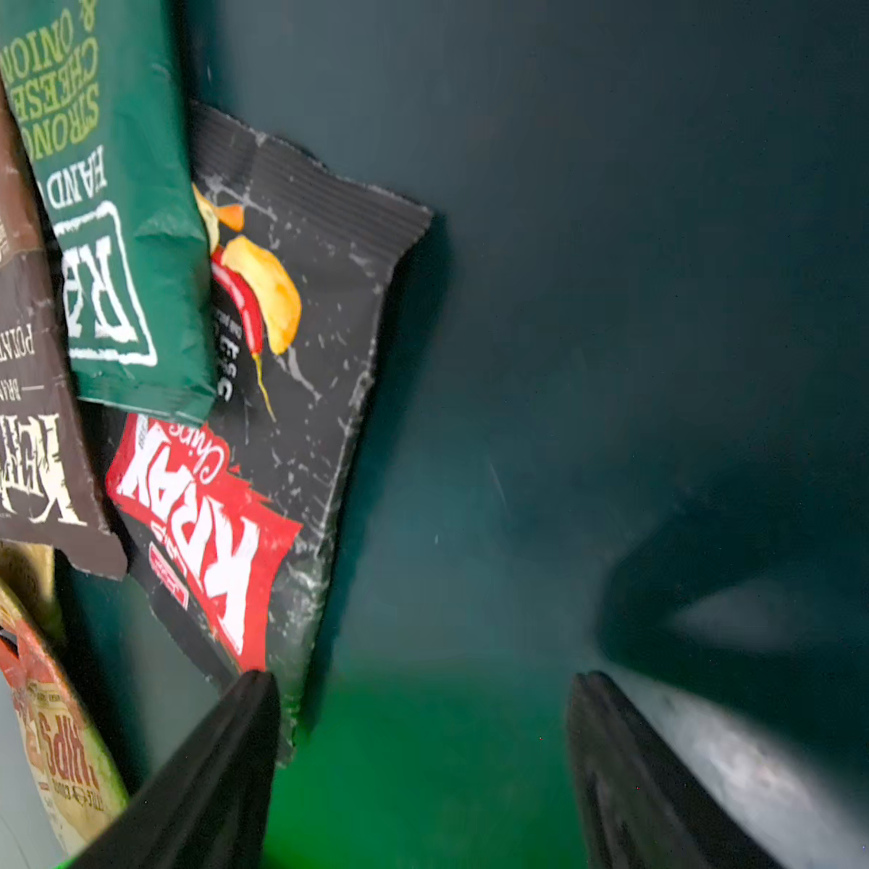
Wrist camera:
### Does the end effector need a leftward or rightward shift to align with the dark green bag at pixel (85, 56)?
[A] left [B] right
[A] left

### How far is it, along the gripper's heading, from the fingertips to the dark green bag?
[A] 0.062 meters [B] 0.128 meters [C] 0.265 meters [D] 0.546 meters
[B] 0.128 meters

